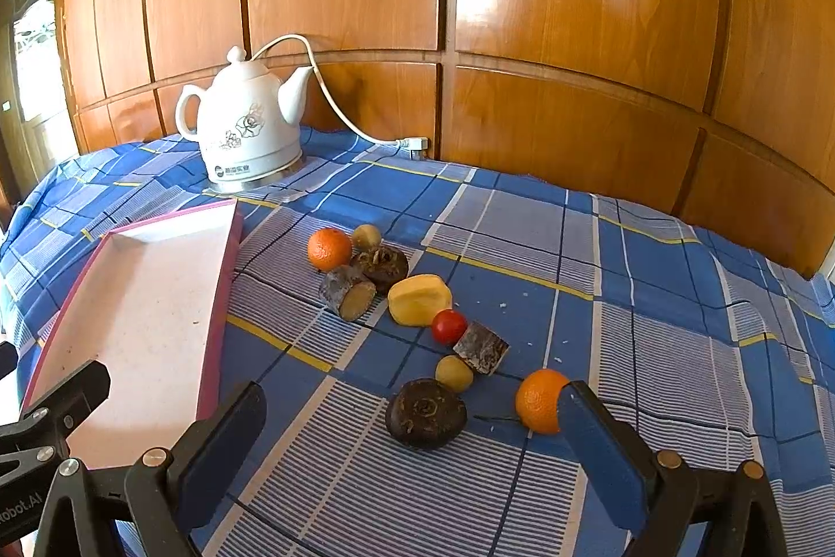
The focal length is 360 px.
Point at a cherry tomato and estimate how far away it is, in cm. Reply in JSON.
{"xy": [448, 323], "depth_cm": 24.1}
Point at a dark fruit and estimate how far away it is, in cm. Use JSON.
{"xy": [426, 414], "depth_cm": 18.4}
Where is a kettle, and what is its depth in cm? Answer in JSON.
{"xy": [246, 133], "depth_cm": 38.8}
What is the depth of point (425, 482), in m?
0.172
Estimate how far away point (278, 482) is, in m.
0.164
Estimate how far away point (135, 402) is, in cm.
18.5
